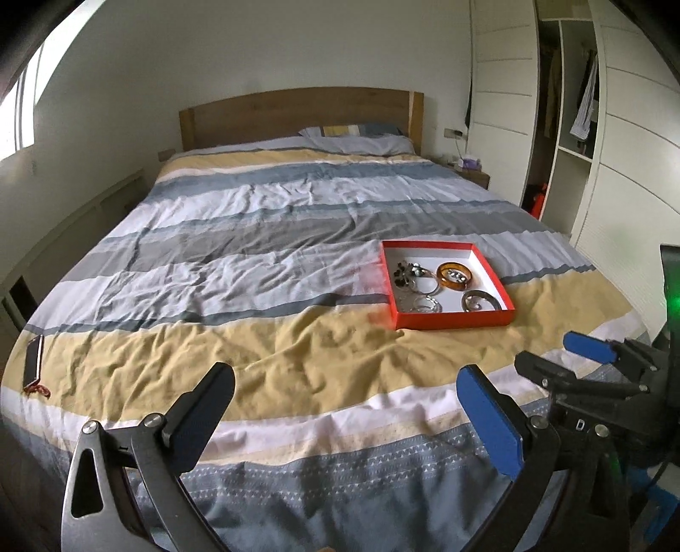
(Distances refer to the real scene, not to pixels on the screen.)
| the point at (267, 470) → the point at (142, 333) length | 320 millimeters. |
| farthest of the point at (480, 404) and the point at (542, 361) | The point at (542, 361). |
| the point at (267, 470) depth | 201 millimeters. |
| farther item, the point at (435, 324) vs the point at (409, 157) | The point at (409, 157). |
| the point at (142, 333) depth from viewpoint | 342 millimeters. |
| straight-line distance the point at (542, 361) to the point at (409, 157) | 1614 millimeters. |
